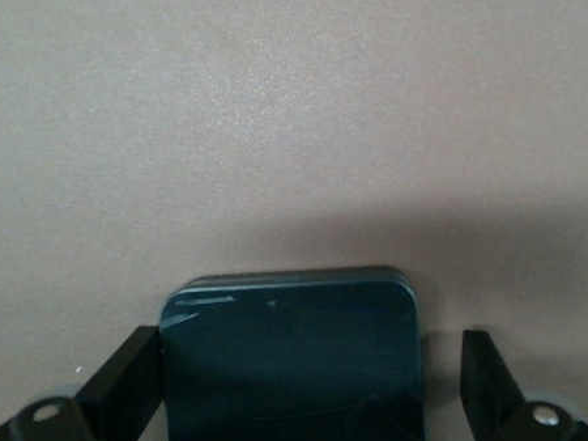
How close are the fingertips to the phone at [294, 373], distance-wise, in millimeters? 25 mm.
